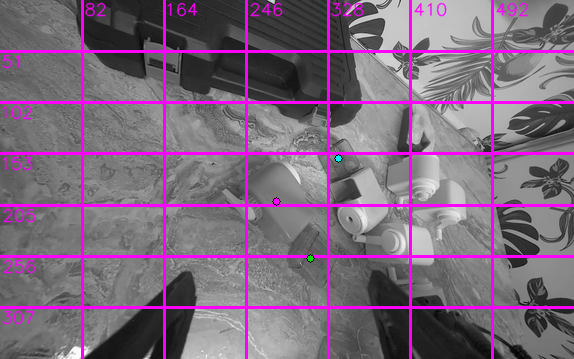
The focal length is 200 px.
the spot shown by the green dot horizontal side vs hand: right
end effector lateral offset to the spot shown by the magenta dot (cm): left: 0.7
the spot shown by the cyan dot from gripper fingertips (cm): 30.5
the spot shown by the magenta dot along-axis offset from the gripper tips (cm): 12.8
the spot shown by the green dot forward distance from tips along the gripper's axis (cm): 12.2
